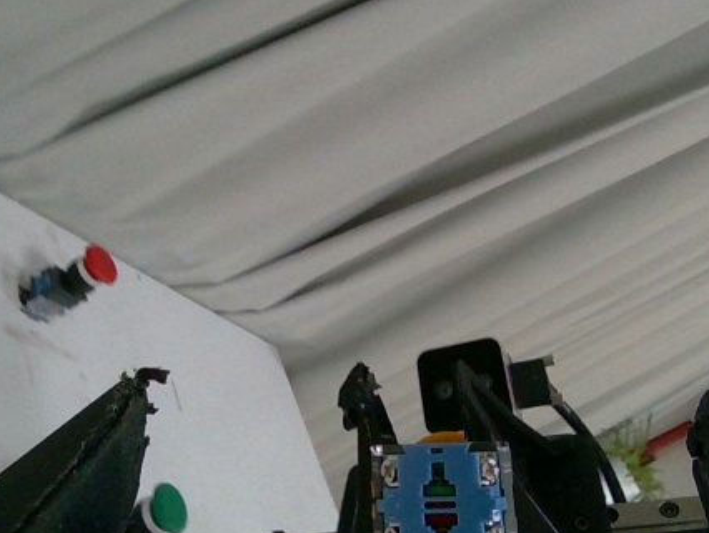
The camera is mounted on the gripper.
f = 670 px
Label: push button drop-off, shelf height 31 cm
### What's the depth of the spot at 122,15 in this frame?
I'd say 44.4 cm.

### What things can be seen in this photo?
There is a white table, a red push button, a green push button, a blue block with screws, black gripper parts, a pale draped cloth and a bit of a green plant.

### Under 10 cm from the camera, the blue contact block at 440,503? Answer yes or no.
No

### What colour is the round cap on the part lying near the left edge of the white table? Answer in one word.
Red

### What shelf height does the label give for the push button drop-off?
The label gives a shelf height of 31 cm.

### Guess how far the spot at 64,457 is from the lens.
Its depth is about 7.9 cm.

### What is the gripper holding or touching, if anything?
It looks to be holding a blue block with metal screws on it, at the bottom of the view.

